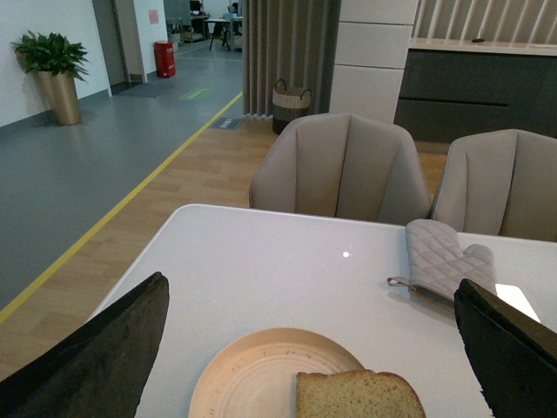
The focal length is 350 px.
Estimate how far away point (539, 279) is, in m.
0.642
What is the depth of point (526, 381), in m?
0.075
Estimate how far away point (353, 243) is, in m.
0.731
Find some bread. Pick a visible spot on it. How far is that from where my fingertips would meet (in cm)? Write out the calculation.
Where the fingertips would meet: pixel (308, 287), depth ≈ 10.2 cm
Bread: pixel (370, 394), depth ≈ 39.0 cm
Ahead = object depth - fingertip depth = 39.0 - 10.2 = 28.8 cm
Right of the fingertips ≈ 9.6 cm
Down from the fingertips ≈ 18.2 cm
Total distance = √(ahead² + right² + down²) = √(28.8² + 9.6² + 18.2²) = 35.4 cm
